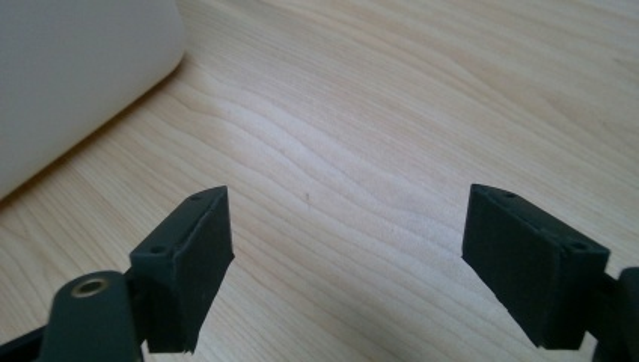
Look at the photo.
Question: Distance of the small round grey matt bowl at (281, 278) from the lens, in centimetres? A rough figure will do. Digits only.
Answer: not found

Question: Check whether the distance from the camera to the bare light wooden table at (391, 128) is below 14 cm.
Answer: nope

